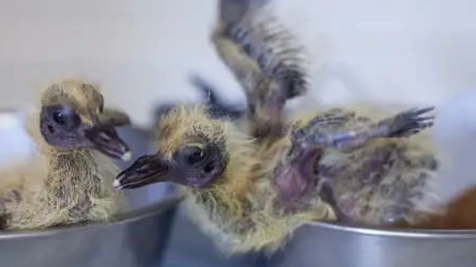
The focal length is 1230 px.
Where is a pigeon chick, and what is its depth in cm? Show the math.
Position in the image: (290, 173)
Edges: (113, 183), (434, 167)
Apparent span = sqrt((434 - 113)**2 + (183 - 167)**2) = 321 px
True span ~ 11.8 cm
Distance = focal length * true span / apparent span = 1230 * 11.8 / 321 = 45.2 cm
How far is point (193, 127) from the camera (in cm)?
43.4
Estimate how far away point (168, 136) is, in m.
0.436
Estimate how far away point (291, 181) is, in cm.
44.9
